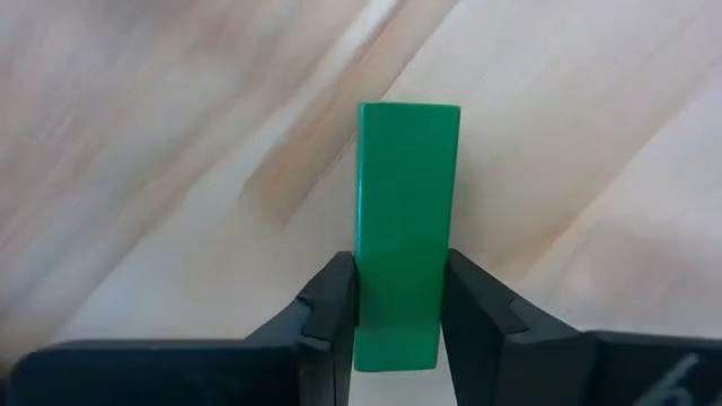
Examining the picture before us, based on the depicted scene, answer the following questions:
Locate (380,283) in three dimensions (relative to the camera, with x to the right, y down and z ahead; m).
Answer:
(0.004, 0.019, 0.092)

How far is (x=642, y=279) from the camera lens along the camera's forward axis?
0.133 meters

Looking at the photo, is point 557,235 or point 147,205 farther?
point 557,235

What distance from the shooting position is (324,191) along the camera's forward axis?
0.108 meters

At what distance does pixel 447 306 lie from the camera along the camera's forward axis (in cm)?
8.7

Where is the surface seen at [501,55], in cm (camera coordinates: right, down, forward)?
(4.1, -4.4, 10.7)

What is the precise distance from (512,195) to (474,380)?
0.065 meters

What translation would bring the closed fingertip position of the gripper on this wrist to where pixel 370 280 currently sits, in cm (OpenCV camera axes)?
(-0.8, -0.1, -1.8)

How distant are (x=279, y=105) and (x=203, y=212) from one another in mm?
37

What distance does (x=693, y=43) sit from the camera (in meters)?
0.116

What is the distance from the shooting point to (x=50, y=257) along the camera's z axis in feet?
0.327

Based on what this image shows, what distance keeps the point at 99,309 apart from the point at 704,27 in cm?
20.4

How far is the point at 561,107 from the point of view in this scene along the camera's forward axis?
0.372 ft

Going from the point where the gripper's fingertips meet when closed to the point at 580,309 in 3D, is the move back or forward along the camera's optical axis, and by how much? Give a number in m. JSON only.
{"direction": "forward", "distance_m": 0.022}

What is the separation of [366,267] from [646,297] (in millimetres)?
116

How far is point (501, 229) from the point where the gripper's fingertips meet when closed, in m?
0.038

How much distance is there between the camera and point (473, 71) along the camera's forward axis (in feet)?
0.351

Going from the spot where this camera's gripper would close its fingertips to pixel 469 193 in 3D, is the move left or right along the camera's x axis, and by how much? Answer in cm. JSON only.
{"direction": "right", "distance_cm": 2.3}

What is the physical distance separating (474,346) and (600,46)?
100mm

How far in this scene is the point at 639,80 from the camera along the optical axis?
116 mm

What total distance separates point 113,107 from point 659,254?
182 mm

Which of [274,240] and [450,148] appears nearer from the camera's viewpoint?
[450,148]

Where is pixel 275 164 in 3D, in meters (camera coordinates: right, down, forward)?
(-0.025, -0.012, 0.104)

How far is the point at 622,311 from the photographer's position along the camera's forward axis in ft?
0.443

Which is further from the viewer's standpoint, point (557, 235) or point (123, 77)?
point (557, 235)
